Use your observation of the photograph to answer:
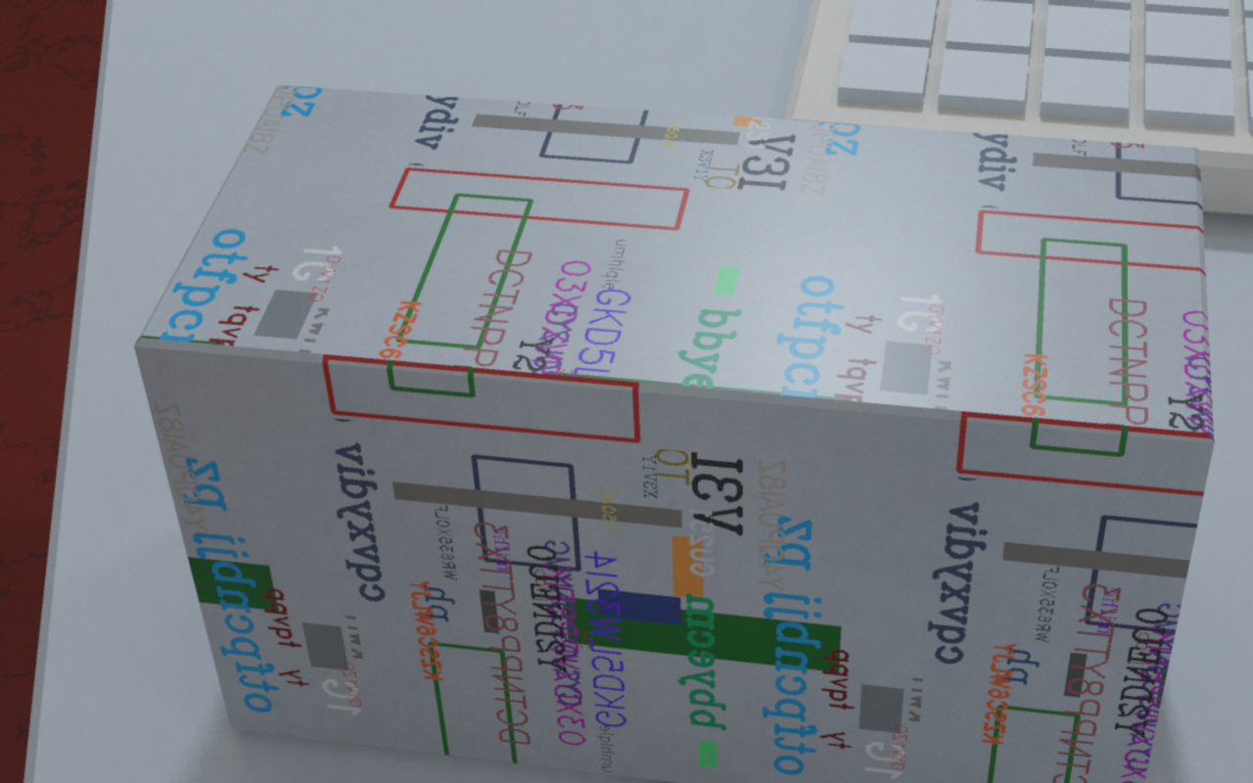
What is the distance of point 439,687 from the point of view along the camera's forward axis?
285mm

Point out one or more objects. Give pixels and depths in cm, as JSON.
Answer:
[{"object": "box", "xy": [690, 438], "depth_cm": 24.5}]

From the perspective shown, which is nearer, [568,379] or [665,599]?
[568,379]

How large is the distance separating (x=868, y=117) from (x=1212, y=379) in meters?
0.082

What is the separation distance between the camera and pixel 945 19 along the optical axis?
41.4 centimetres

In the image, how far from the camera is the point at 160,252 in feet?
1.274

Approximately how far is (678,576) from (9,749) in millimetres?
943

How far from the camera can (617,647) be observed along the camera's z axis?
0.273 metres

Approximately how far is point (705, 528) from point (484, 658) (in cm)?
4.2

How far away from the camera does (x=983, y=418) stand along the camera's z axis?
0.236 metres

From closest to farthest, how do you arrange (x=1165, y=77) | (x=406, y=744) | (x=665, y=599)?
(x=665, y=599)
(x=406, y=744)
(x=1165, y=77)

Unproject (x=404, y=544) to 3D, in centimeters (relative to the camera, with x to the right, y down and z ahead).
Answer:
(-2.9, 2.0, 26.7)

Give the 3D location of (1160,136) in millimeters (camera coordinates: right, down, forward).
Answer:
(98, -47, 380)

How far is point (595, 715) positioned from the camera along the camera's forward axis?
28.3 cm

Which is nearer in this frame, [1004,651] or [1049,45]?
[1004,651]

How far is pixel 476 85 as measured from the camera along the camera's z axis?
42.7 centimetres

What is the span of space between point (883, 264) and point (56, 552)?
0.149 meters

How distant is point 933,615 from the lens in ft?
0.846
